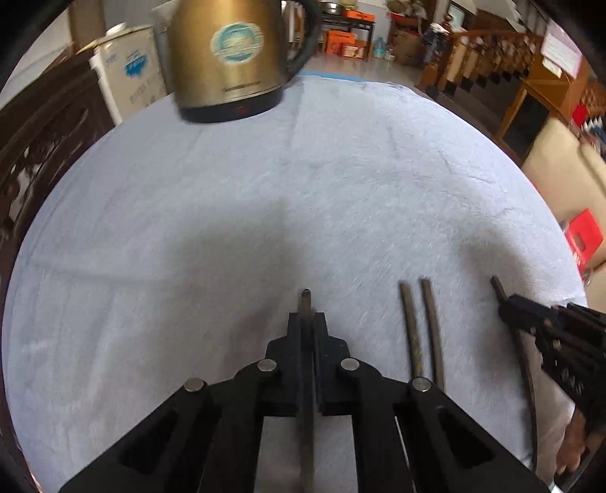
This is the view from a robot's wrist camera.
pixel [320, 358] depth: 3.3 in.
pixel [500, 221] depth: 7.3 in.
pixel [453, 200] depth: 7.5 in.
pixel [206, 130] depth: 8.8 in.
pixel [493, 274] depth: 6.0 in.
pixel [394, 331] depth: 5.1 in.
